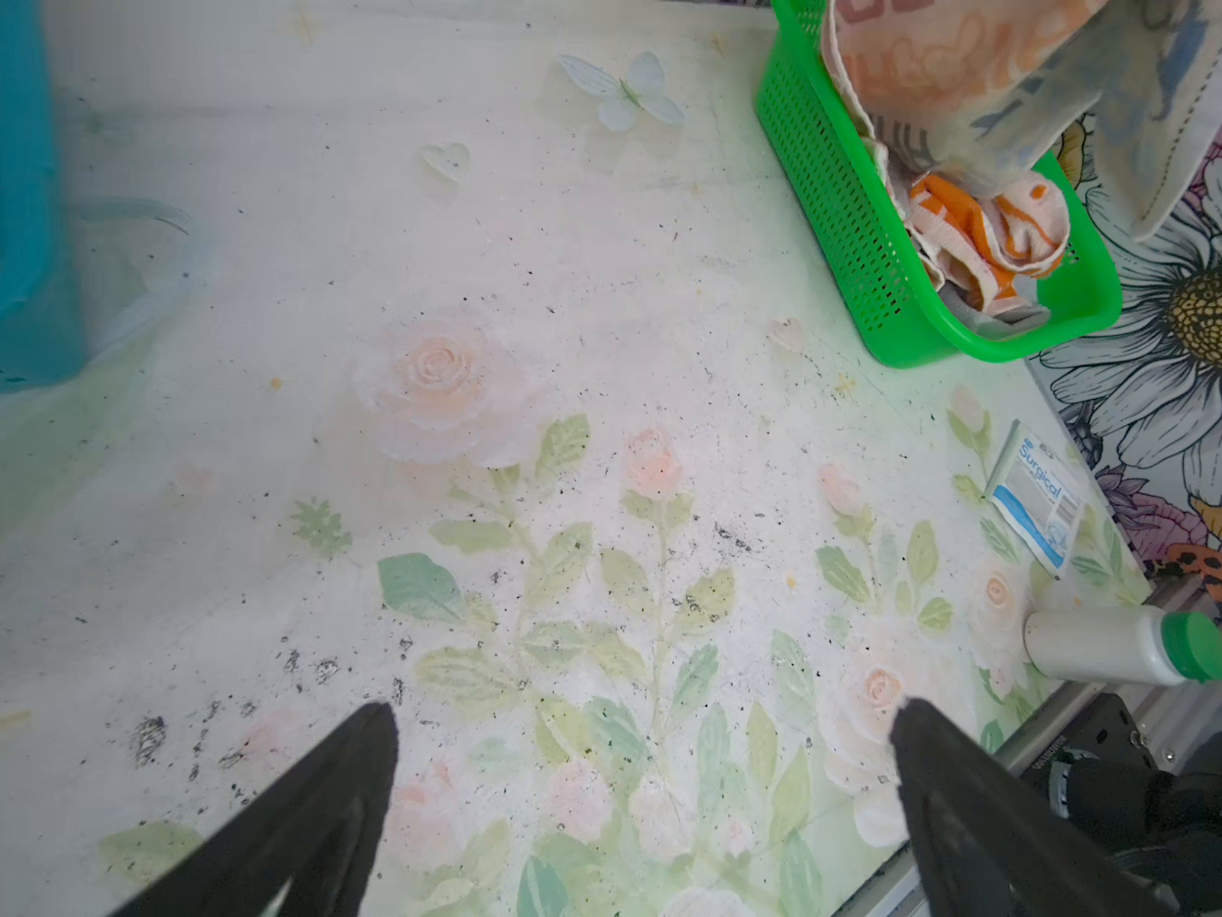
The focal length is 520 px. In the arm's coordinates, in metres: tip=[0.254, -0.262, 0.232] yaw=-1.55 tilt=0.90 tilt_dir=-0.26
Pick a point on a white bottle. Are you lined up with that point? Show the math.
White bottle: pixel (1142, 644)
Going straight down, the gripper lands at: (510, 692)
Gap right in the picture ≈ 0.413 m
Gap up in the picture ≈ 0.022 m
Picture right, in the arm's axes = (cos(yaw), sin(yaw)) = (cos(-1.55), sin(-1.55)) = (0.021, -1.000)
Picture up, in the arm's axes = (-sin(yaw), cos(yaw)) = (1.000, 0.021)
Move = gap right × picture right + gap up × picture up = 0.413 × (0.021, -1.000) + 0.022 × (1.000, 0.021) = (0.031, -0.413) m
Target = tip + move = (0.254, -0.262) + (0.031, -0.413) = (0.285, -0.675) m
Length of the move = √(0.031² + (-0.413)²) = 0.414 m
Lined up (within 0.02 m)? 0.414 ≥ 0.02, so no
